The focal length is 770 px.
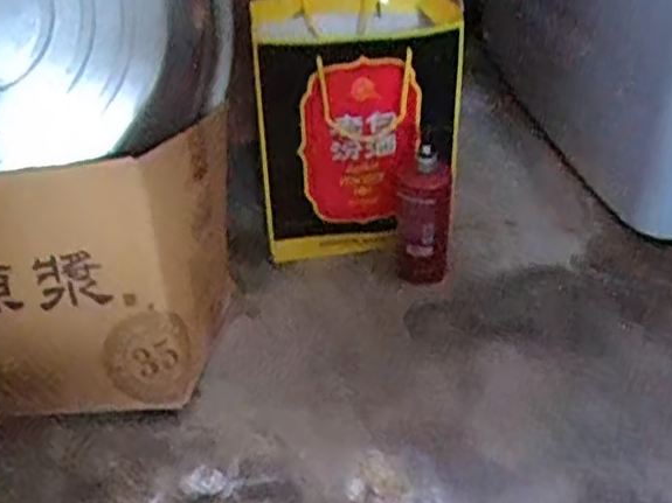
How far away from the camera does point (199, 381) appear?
2.791 ft

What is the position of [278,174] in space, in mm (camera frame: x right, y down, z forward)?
(-74, -100, 999)

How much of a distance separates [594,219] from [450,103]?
1.114 feet

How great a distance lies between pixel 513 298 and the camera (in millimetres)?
1089

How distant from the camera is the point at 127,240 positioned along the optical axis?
749mm

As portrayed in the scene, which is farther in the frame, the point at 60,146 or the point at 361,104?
the point at 361,104

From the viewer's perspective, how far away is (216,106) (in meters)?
0.924

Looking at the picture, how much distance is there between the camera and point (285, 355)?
0.934 metres

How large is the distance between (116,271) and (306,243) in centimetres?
32.6

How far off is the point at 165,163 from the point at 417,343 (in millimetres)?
348

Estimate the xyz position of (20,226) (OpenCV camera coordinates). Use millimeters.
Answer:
(-297, -23, 730)

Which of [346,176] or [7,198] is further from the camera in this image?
[346,176]

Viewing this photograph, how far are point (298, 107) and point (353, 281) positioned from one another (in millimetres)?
237

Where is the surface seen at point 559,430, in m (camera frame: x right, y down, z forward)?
(0.232, 0.186, 0.802)

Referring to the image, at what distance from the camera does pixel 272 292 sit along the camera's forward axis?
0.995 m

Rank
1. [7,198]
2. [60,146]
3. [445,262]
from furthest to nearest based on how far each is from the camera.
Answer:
[445,262]
[60,146]
[7,198]

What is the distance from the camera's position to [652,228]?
3.726 feet

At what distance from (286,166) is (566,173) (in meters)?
0.428

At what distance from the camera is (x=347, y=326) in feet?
3.193

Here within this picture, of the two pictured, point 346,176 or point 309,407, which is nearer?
point 309,407

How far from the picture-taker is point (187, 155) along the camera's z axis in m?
0.820

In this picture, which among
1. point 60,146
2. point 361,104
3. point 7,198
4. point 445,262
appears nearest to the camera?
point 7,198

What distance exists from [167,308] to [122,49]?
26.0 centimetres
